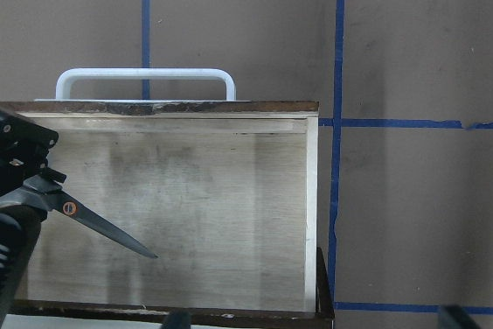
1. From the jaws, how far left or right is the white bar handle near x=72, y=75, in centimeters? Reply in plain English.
Laterally, the white bar handle near x=72, y=75 lies away from the gripper tips by 21 cm left.
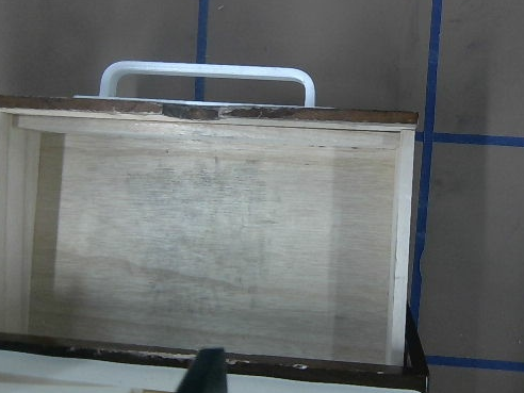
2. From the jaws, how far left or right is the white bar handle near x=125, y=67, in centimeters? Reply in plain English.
Laterally, the white bar handle near x=125, y=67 lies away from the gripper tips by 18 cm left.
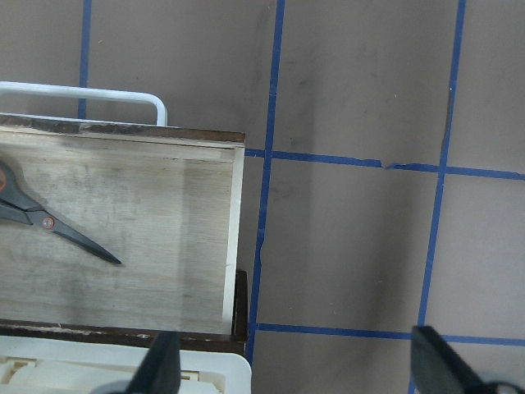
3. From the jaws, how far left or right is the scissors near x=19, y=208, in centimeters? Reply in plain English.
Laterally, the scissors near x=19, y=208 lies away from the gripper tips by 26 cm left.
